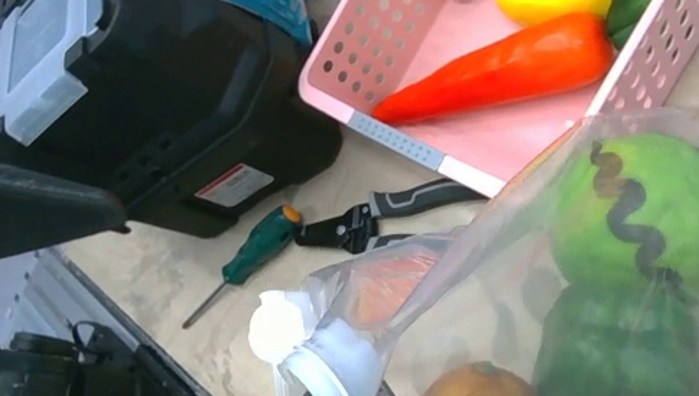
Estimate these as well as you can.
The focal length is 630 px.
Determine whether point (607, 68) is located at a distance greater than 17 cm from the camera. Yes.
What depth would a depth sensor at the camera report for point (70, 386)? 49.9 cm.
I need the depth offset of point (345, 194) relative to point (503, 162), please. 8.0 cm.
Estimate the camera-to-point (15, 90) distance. 41.8 cm.
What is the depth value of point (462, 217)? 42.1 cm.
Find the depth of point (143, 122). 41.8 cm.
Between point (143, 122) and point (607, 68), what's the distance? 29.3 cm.
